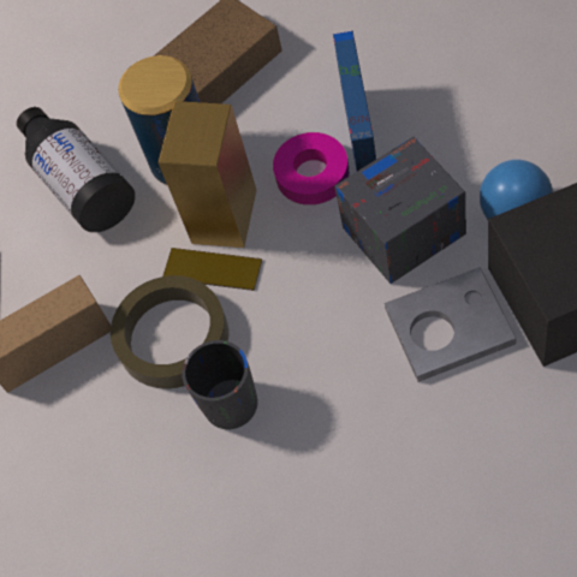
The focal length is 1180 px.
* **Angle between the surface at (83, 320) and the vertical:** 0°
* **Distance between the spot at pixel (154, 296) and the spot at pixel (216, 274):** 60 mm
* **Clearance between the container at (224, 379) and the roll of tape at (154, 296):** 11 mm
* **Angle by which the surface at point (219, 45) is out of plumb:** 90°
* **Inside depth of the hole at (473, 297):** 3 mm
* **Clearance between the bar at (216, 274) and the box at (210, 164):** 7 mm
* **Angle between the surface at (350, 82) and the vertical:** 90°
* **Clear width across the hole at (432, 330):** 39 mm
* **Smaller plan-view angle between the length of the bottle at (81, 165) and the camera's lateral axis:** 52°
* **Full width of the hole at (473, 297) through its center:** 15 mm
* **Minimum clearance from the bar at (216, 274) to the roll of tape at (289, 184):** 68 mm
